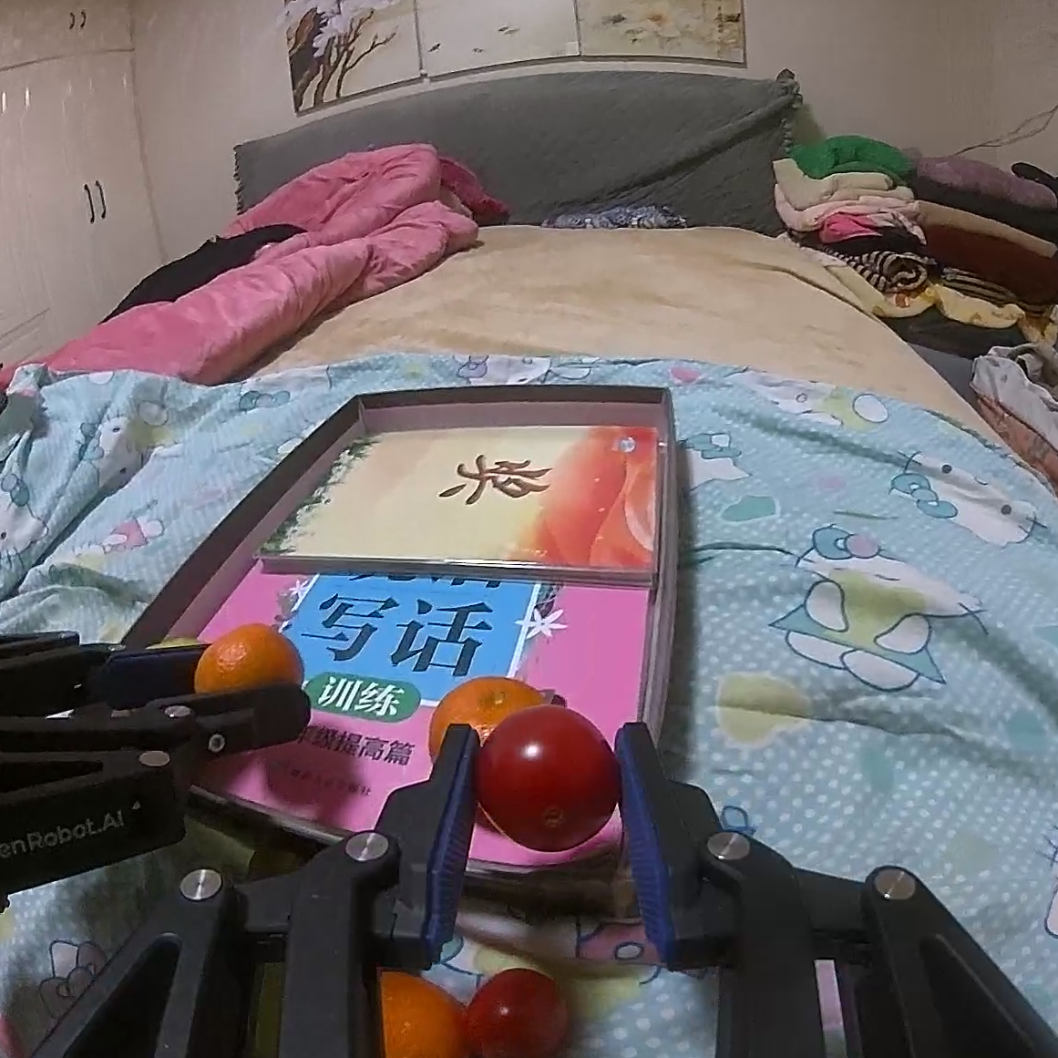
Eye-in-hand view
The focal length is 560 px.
width across the red tomato at (544, 765): 31 mm
depth to the red tomato at (544, 765): 104 mm
camera-nearest of the pink quilt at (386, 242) and the Hello Kitty blanket at (913, 671): the Hello Kitty blanket
